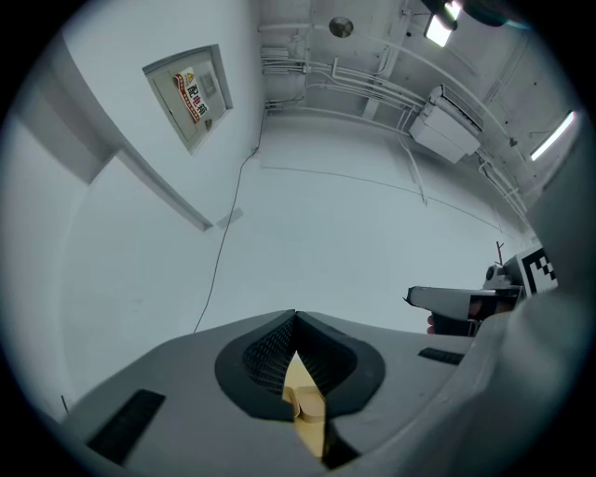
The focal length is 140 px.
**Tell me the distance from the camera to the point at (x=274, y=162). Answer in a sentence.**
The point at (x=274, y=162) has a depth from the camera of 113.1 cm.

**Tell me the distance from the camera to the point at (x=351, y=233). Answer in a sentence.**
The point at (x=351, y=233) has a depth from the camera of 94.3 cm.

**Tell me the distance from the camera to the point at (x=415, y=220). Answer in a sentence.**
The point at (x=415, y=220) has a depth from the camera of 100.8 cm.

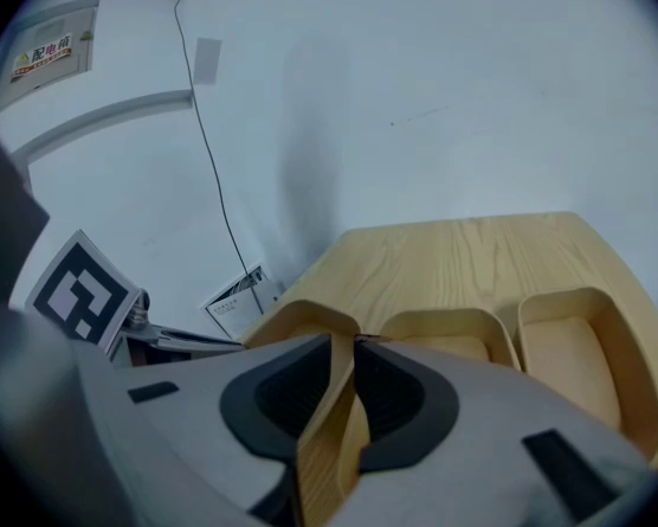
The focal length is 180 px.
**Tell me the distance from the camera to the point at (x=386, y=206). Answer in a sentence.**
The point at (x=386, y=206) has a depth from the camera of 43.2 cm.

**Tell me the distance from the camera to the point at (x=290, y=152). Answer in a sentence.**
The point at (x=290, y=152) has a depth from the camera of 48.8 cm.

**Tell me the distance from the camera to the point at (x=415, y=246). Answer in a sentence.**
The point at (x=415, y=246) has a depth from the camera of 32.9 cm.

